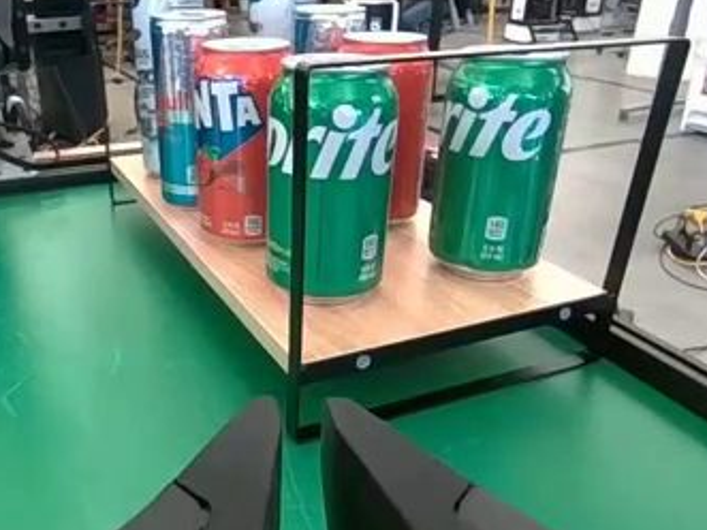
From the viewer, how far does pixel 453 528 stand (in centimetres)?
6.5

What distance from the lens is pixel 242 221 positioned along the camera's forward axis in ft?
1.420

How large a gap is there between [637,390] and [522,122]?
0.163 m

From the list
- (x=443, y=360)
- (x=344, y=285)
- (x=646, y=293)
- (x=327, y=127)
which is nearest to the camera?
(x=327, y=127)

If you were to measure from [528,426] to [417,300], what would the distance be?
0.086 metres

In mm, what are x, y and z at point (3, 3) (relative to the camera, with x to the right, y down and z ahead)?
(-259, -195, 484)

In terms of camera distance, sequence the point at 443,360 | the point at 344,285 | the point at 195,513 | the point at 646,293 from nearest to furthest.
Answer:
the point at 195,513 < the point at 344,285 < the point at 443,360 < the point at 646,293

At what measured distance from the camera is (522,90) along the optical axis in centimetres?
37.2

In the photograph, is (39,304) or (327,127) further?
(39,304)

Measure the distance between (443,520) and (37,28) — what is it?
0.563m

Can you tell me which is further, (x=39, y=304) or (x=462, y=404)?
(x=39, y=304)

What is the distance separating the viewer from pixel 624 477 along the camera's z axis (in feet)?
1.117

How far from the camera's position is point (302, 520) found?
0.961ft

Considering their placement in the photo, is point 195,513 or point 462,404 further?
point 462,404

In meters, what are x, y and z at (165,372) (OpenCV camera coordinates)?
(-0.110, 0.063, 0.388)

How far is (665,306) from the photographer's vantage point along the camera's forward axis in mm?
2519

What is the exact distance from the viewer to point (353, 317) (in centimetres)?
36.4

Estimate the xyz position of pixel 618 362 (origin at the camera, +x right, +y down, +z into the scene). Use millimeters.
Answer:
(152, 58, 430)

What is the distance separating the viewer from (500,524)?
0.219 ft

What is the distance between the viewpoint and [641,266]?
2.820 meters

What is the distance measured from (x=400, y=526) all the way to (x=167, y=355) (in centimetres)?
35.6

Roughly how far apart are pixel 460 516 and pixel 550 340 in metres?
0.404

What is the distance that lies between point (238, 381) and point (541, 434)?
162 mm
